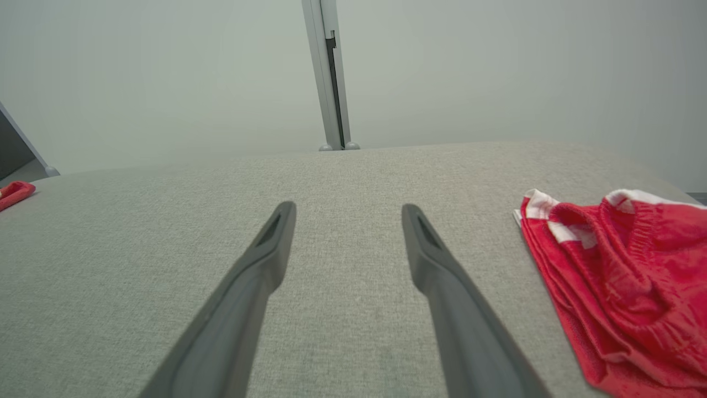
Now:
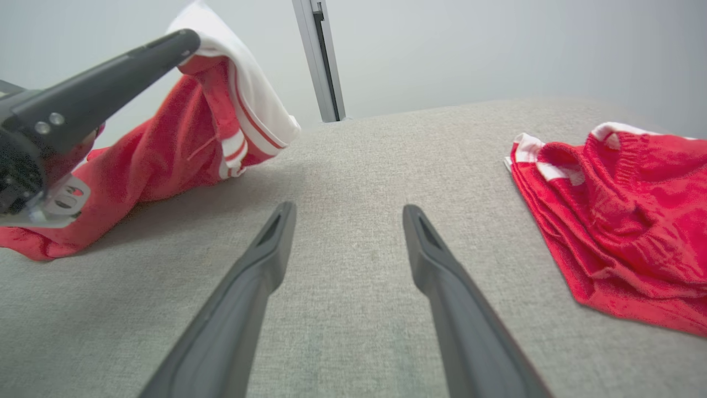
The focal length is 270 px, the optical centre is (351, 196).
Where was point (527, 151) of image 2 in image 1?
[537, 207]
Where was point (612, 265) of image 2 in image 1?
[626, 351]
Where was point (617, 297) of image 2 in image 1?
[630, 382]
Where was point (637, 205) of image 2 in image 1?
[653, 285]
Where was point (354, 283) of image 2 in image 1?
[355, 344]
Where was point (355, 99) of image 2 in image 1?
[362, 126]
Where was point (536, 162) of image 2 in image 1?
[547, 220]
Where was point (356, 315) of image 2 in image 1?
[355, 382]
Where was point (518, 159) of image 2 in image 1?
[528, 215]
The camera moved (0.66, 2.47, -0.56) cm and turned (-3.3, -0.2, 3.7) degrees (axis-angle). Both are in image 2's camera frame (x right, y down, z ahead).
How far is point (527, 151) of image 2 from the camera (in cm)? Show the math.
Same point in image 1: (537, 207)
Lens distortion: small
Corrected for the turn = (537, 207) rotated by (3.3, 0.2, -3.7) degrees = (538, 179)
Disparity in y = 179 - 151 = 28 px
Pixels from centre = 179 - 196 = -17 px
Depth = (focal length × move down - pixels from centre × move ahead) / disparity = (270 × 2.47 - (-17) × (-0.56)) / 28 = (666.9 - 9.52) / 28 = 657.38 / 28 = 23.5 cm
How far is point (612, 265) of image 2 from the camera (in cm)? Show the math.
Same point in image 1: (626, 351)
Lens distortion: too large to triangulate
Depth by eye ≈ 14.0 cm
